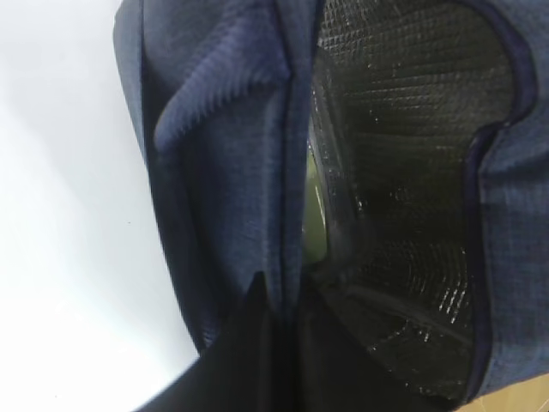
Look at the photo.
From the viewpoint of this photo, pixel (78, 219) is 202 millimeters away.
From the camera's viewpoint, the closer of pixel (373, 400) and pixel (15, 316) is pixel (373, 400).
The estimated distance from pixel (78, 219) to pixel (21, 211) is 23 millimeters.
